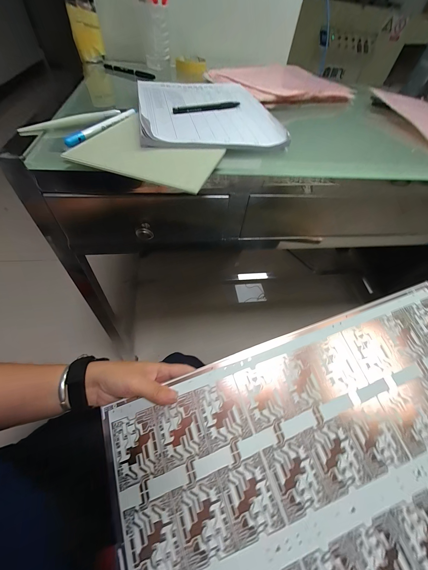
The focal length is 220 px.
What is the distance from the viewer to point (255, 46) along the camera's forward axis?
81.5cm

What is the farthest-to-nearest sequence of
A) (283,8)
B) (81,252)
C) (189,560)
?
(283,8) → (81,252) → (189,560)

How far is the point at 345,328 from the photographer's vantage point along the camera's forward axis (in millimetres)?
310

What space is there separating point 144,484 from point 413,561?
0.282m

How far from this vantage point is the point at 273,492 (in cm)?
24.1

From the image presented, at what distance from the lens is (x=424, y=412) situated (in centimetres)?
27.5

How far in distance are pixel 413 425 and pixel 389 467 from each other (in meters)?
0.058

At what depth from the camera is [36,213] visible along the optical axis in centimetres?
31.3

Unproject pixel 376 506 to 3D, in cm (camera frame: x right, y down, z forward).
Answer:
(17.2, 23.5, 23.9)

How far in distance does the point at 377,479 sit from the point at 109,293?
0.692 metres

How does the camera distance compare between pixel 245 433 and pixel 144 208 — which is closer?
pixel 245 433

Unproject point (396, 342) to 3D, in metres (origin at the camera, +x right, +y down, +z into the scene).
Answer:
(0.250, 0.079, 0.307)

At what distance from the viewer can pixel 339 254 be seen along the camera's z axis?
1.083 m

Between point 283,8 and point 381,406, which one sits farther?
point 283,8

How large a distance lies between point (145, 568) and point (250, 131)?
25.39 inches

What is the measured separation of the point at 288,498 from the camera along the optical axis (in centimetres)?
24.0

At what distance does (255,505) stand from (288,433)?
7.8cm

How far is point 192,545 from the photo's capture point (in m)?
0.225

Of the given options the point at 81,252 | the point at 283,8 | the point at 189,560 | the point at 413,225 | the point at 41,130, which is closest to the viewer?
the point at 189,560

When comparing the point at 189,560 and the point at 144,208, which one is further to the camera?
the point at 144,208

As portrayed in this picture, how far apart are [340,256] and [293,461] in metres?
1.038

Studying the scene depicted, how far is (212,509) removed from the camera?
235 mm

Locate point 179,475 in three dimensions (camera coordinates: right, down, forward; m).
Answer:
(-0.038, 0.209, 0.246)
